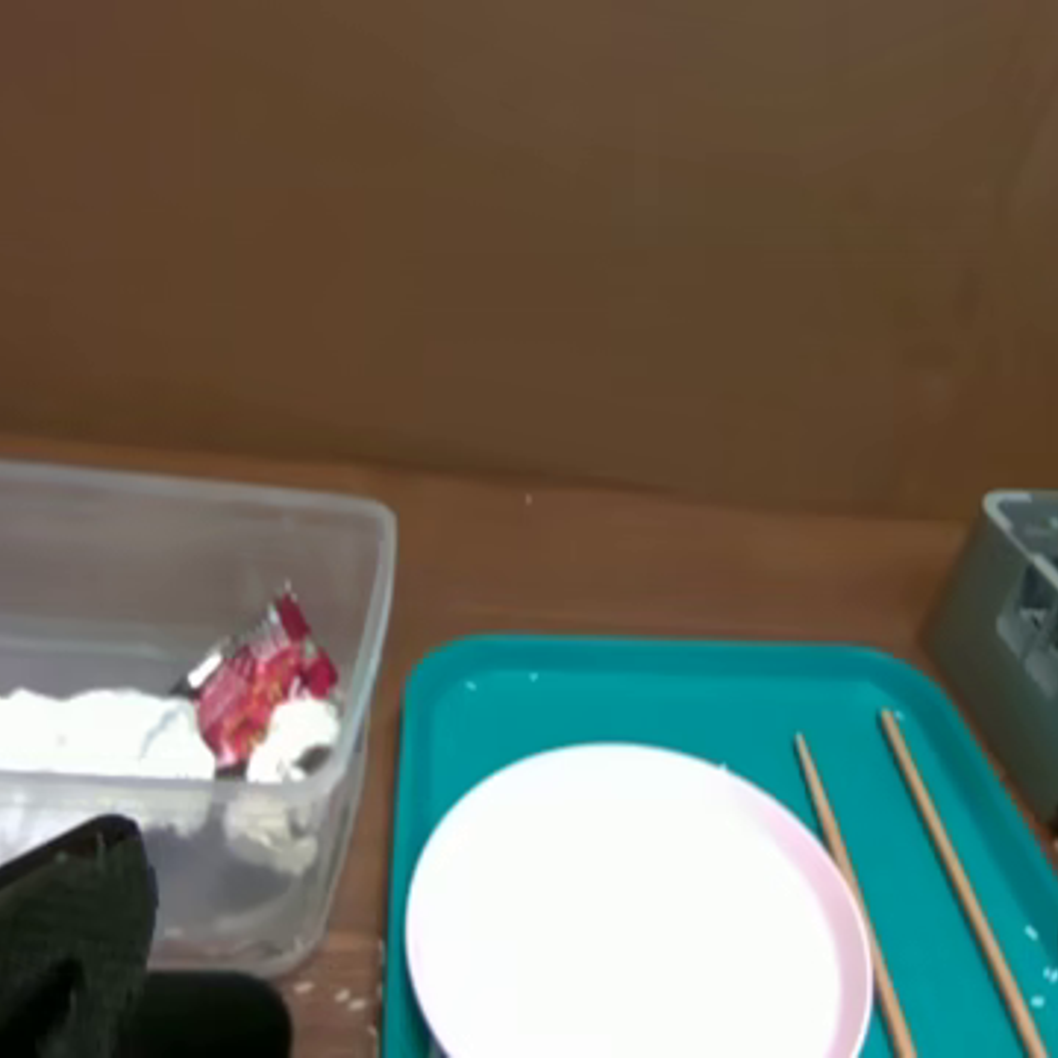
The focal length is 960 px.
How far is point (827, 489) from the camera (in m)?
0.73
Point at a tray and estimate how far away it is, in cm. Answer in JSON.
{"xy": [509, 695], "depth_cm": 50.9}
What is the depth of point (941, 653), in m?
0.59
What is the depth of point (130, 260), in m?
0.61
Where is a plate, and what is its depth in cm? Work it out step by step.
Position in the image: (633, 924)
Edge pixels: (409, 900), (853, 900)
Size in the image = 853 - 409 = 444 px
True size: about 18.5 cm
Distance from the camera = focal length * true size / size in the image = 960 * 18.5 / 444 = 40.0 cm
